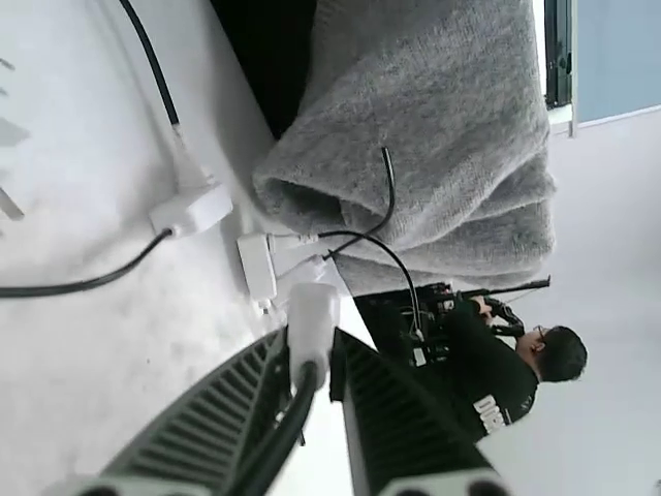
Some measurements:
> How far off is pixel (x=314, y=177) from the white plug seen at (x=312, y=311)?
190 mm
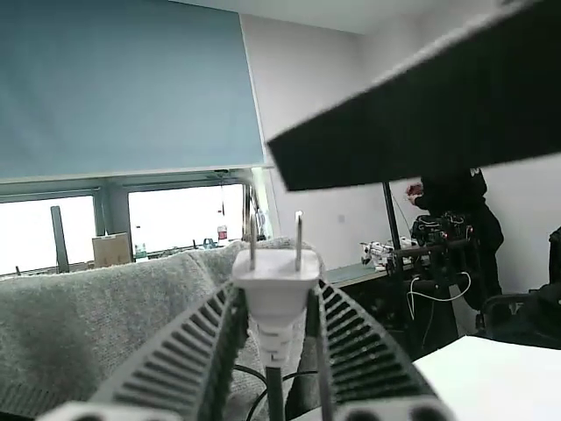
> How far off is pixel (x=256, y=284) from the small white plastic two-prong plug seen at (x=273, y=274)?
6 mm
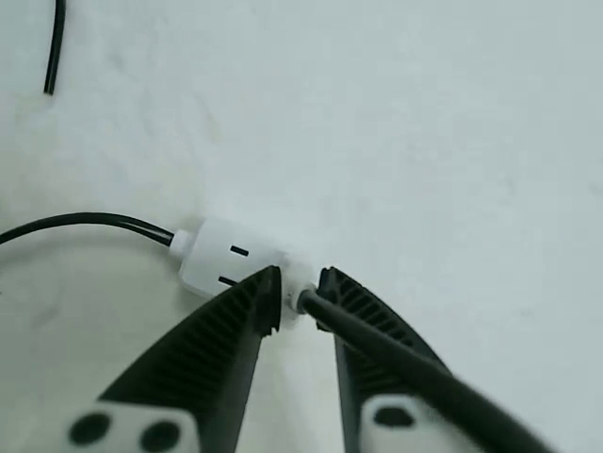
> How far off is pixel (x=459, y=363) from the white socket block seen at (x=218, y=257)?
111 mm
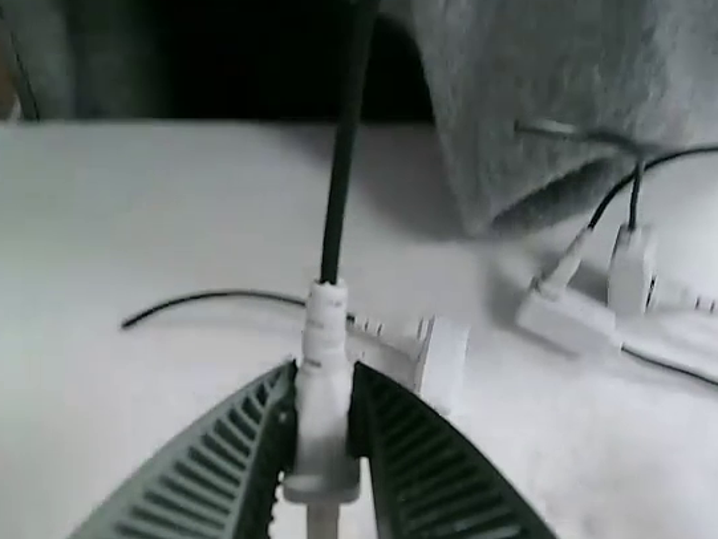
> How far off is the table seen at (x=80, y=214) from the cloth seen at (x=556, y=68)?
244 mm
